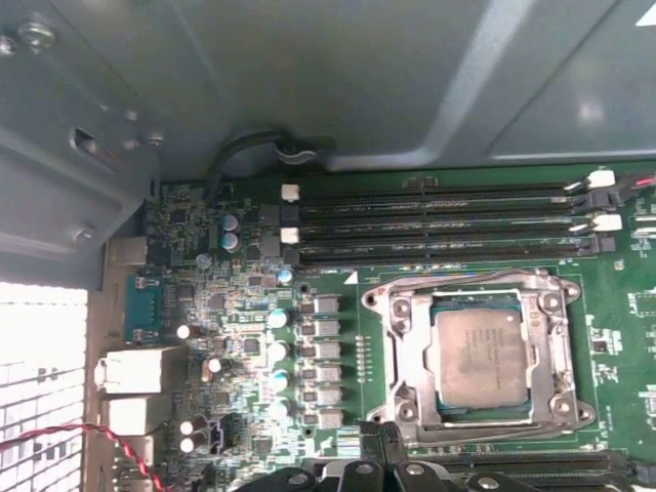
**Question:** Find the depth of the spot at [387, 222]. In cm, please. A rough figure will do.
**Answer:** About 20 cm.

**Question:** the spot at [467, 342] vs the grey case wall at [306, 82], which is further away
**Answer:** That would be the spot at [467, 342].

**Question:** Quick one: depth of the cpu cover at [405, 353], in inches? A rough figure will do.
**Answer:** 7 in.

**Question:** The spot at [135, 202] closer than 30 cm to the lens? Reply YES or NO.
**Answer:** YES.

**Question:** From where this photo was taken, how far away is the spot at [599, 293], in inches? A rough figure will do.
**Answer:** I'd estimate 8 in.

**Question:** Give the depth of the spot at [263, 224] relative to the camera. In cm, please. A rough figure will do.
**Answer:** About 20 cm.

